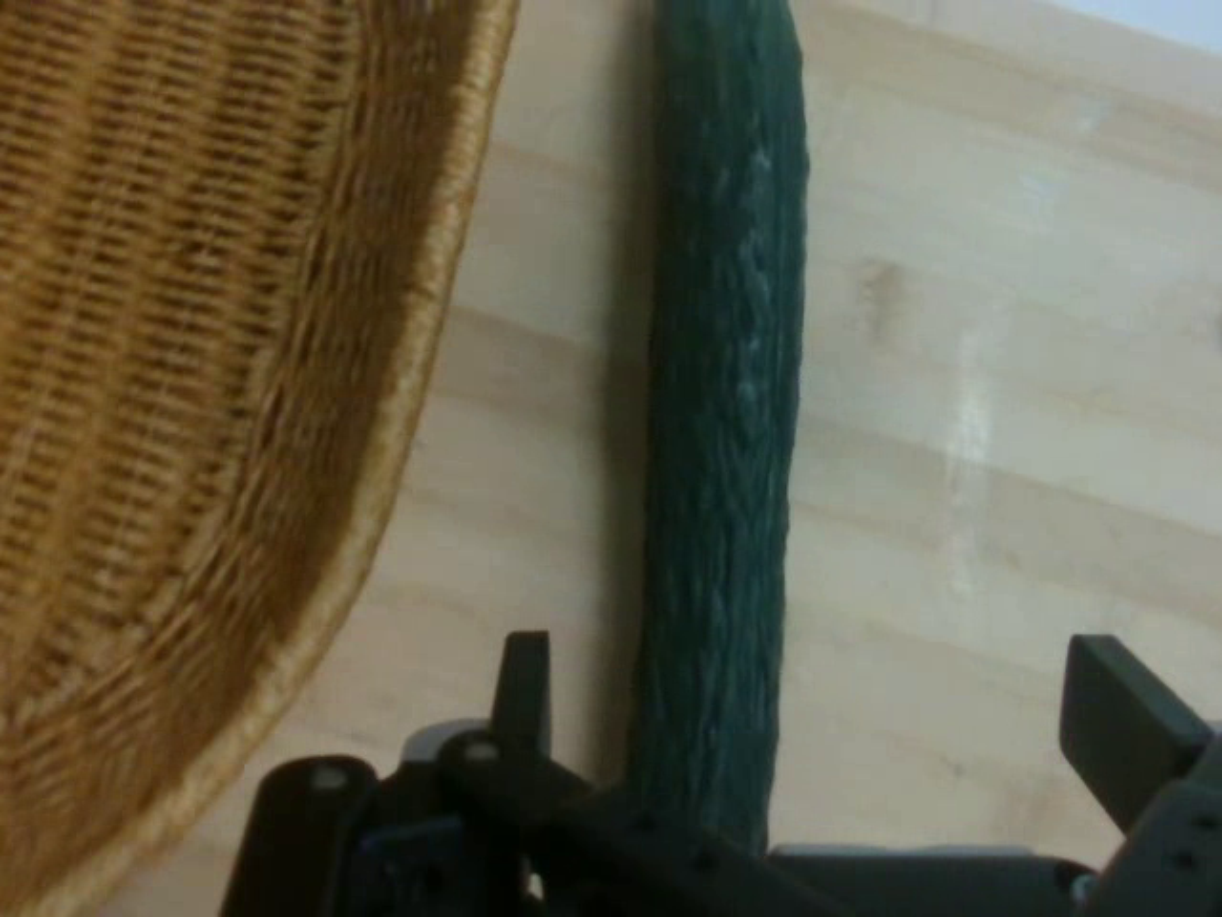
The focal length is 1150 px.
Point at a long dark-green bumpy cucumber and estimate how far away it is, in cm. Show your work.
Location: (732, 123)
Opposite edges: (650, 420), (795, 426)
Size in pixels = sqrt((795 - 650)^2 + (426 - 420)^2) = 145 px
True size ≈ 3.5 cm
Distance = focal length * true size / size in pixels = 1150 * 3.5 / 145 = 27.8 cm
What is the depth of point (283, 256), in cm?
30.4
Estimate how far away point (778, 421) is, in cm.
27.4
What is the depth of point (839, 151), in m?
0.329
